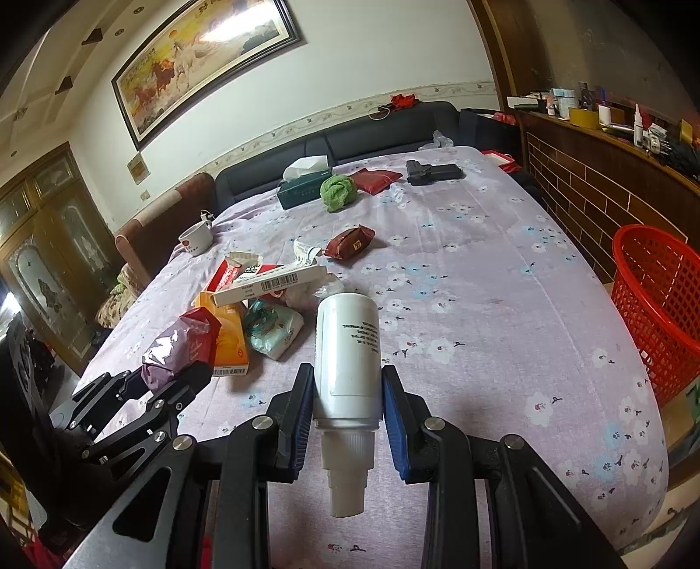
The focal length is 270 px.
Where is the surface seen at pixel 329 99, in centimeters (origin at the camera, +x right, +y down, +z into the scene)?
(-10.4, -136.1, 142.2)

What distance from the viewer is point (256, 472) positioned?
57 mm

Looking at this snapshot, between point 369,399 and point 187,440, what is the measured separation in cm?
7.0

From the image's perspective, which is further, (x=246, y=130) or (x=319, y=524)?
(x=246, y=130)

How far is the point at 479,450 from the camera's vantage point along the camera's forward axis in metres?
0.068

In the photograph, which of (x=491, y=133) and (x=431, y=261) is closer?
(x=431, y=261)

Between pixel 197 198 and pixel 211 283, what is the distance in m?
1.839

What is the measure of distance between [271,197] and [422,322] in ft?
2.061

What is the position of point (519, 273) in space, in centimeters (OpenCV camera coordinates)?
(18.2, -3.0, 23.6)

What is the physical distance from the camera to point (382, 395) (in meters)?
0.110

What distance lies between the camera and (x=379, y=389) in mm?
108

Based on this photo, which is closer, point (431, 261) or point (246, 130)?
point (431, 261)

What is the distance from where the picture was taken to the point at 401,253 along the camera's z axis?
0.330m

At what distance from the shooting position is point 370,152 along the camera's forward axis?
1.408 m

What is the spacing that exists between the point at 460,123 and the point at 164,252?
199.1 centimetres

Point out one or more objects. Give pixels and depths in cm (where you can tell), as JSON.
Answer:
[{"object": "floral sheet", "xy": [481, 285], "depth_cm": 24.5}, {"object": "white pump bottle", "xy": [348, 350], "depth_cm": 11.2}, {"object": "red basket", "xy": [656, 307]}]

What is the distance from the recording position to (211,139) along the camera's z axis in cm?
170.3

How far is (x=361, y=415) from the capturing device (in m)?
0.099
